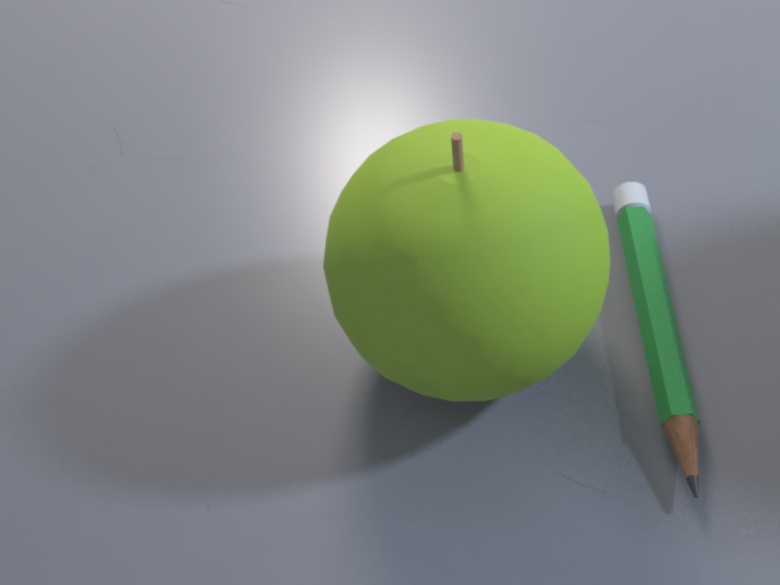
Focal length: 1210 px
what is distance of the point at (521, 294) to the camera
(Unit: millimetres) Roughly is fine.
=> 269 mm
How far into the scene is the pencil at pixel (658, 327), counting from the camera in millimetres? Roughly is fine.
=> 311 mm
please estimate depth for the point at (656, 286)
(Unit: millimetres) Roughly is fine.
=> 319 mm
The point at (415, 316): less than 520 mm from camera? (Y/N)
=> Y
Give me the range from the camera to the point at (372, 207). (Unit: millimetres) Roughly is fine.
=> 278 mm
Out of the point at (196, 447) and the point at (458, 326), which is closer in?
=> the point at (458, 326)
